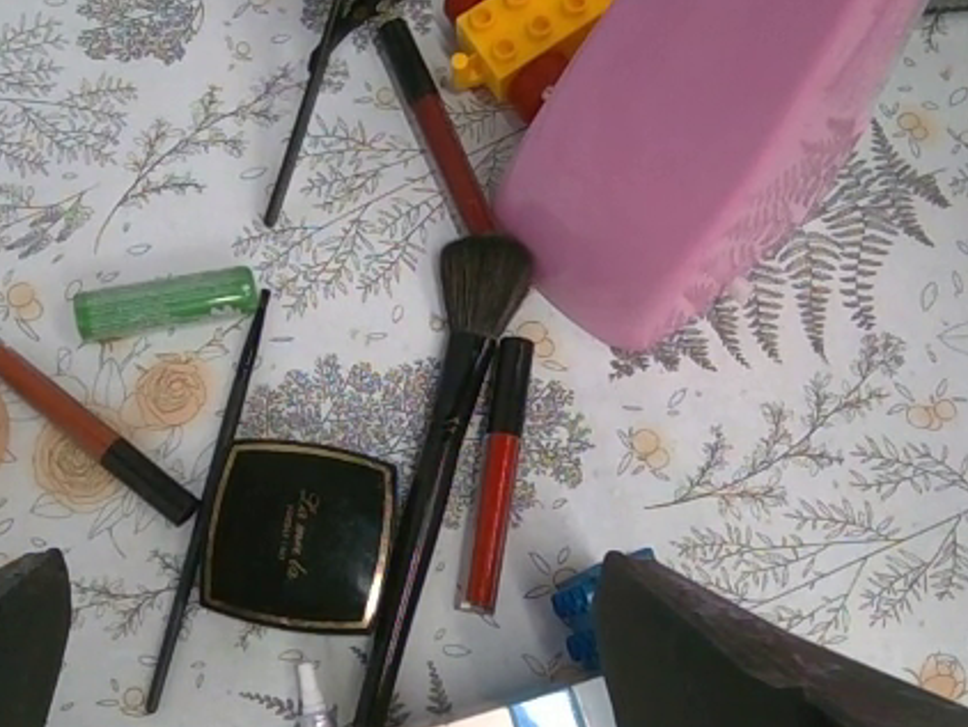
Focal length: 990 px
If this photo were flipped left to right, which half would the green tube at (175, 301) appear in, left or right?
[a] left [b] right
b
If the black square compact at (303, 507) were packed so it is in the same image column as the black-handled brush at (487, 260), would that mean pushing it right?
[a] no [b] yes
b
Suppose a robot must pull the black square compact at (303, 507), not push it, so it ends up further off-centre in the image. Which side of the black square compact at (303, 507) should the gripper hold, left or right?
[a] left [b] right
a
If the screen darkens row by row starting at the top, which of the black square compact at (303, 507) or the black-handled brush at (487, 260) goes dark first?
[a] the black-handled brush [b] the black square compact
a
Discarding the one that sits higher in the picture, which of the black square compact at (303, 507) or the black-handled brush at (487, 260) is kept?
[a] the black square compact [b] the black-handled brush
a
To stop the green tube at (175, 301) from being pushed sideways into the black-handled brush at (487, 260), which side of the green tube at (175, 301) should a stopper go on, right or left, as the camera sees it?
[a] left [b] right
b
